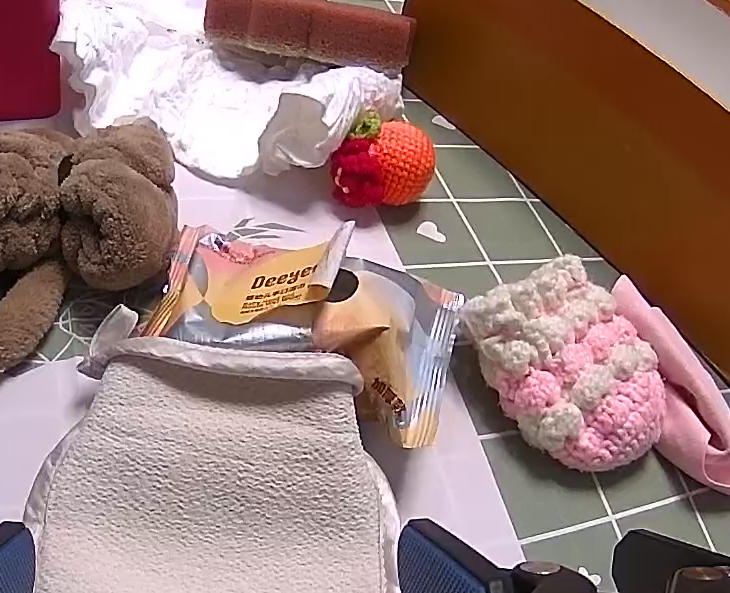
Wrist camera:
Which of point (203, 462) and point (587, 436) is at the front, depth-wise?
Point (203, 462).
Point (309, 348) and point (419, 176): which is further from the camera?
Probably point (419, 176).
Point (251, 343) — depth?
Point (251, 343) sits about 259 mm away.
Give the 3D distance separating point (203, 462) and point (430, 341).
Around 103 mm.
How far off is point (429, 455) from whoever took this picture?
I'd say 293 mm.
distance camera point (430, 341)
It's about 295 mm away.
